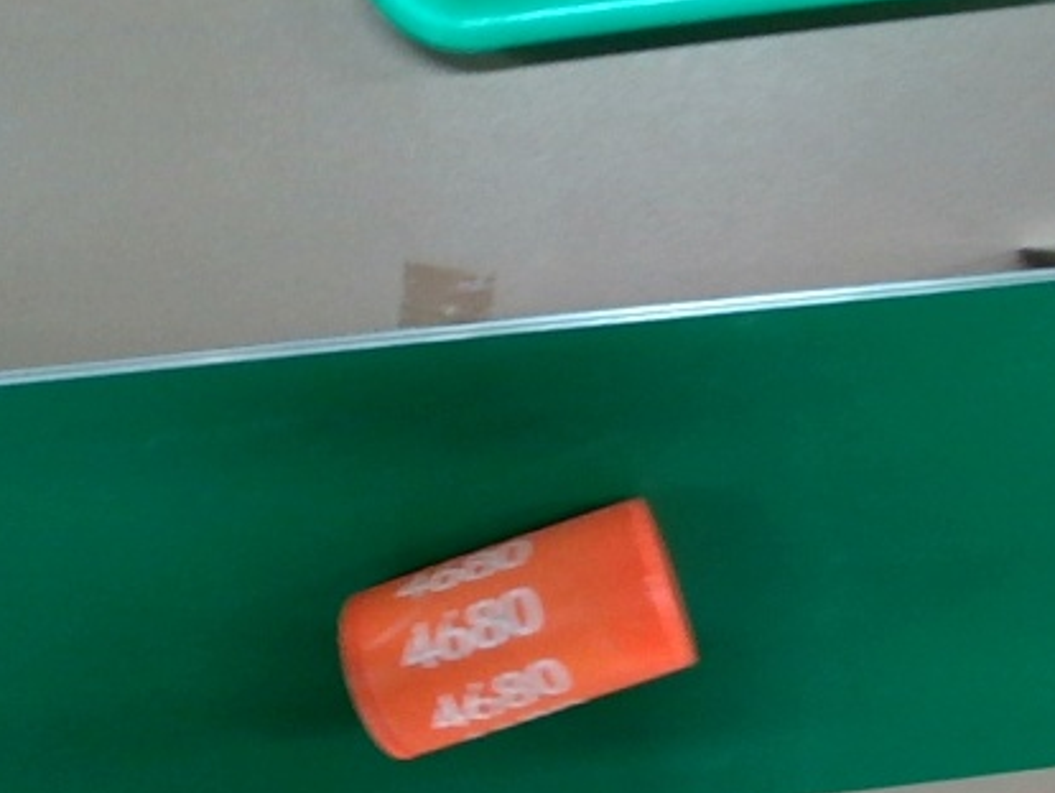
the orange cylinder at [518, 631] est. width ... 4.5 centimeters
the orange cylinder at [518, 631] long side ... 8.5 centimeters
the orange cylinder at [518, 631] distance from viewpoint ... 24.0 centimeters
